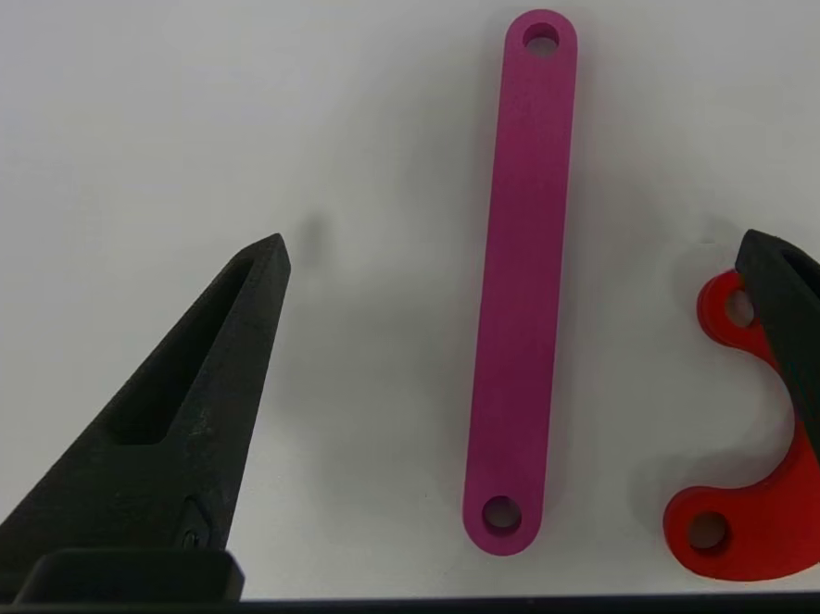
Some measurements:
What's the minimum gripper opening that fits around the pink strip? A rough figure will do. Reply in plain English.
Answer:
I'd estimate 18 mm.
Depth reading at the pink strip? A rough figure will do. Reply in plain English.
Answer:
I'd estimate 144 mm.
How much does the pink strip measure along its longest side? A rough figure will do. Reply in plain English.
Answer:
Roughly 131 mm at its longest.
